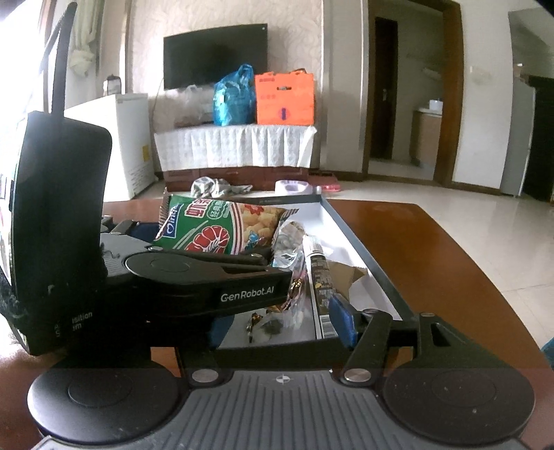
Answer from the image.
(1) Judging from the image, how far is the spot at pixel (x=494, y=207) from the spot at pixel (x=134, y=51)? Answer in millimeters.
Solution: 3532 millimeters
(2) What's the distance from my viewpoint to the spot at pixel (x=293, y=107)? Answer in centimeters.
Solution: 153.9 centimeters
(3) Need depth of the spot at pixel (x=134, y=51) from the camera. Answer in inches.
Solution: 60.1 inches
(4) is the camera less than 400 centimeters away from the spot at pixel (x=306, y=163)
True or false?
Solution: true
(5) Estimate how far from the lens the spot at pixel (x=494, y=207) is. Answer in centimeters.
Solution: 174.5 centimeters
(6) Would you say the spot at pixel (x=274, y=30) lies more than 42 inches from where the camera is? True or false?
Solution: true
